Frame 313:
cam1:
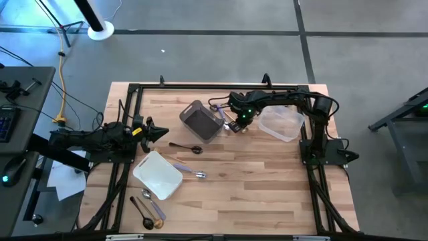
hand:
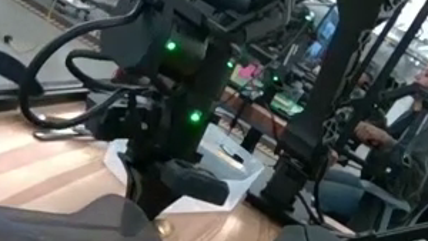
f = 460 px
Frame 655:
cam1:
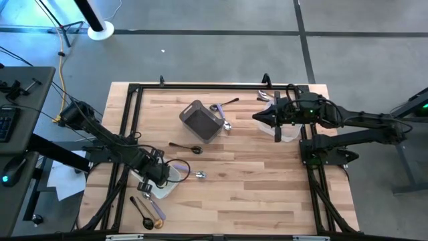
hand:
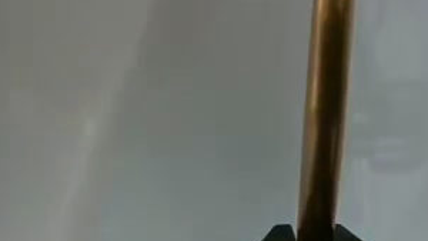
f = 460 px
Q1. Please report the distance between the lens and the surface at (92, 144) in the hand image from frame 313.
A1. 0.656m

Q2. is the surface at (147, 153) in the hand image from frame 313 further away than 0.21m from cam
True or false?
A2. true

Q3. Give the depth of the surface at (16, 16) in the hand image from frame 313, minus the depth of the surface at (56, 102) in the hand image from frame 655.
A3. 4.630m

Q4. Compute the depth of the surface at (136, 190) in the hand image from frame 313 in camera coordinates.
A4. 0.447m

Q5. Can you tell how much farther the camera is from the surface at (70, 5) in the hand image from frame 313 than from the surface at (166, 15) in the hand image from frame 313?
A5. 5.082m

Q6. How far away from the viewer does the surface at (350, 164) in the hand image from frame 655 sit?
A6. 0.137m

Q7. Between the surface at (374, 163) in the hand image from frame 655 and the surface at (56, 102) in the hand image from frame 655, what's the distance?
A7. 0.097m

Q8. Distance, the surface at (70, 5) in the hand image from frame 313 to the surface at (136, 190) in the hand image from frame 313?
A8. 5.401m

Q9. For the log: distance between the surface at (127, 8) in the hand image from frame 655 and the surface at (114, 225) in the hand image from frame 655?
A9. 0.067m

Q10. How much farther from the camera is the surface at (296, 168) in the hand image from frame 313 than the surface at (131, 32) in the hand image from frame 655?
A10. 0.601m

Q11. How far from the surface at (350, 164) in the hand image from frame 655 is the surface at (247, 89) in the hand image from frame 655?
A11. 0.039m

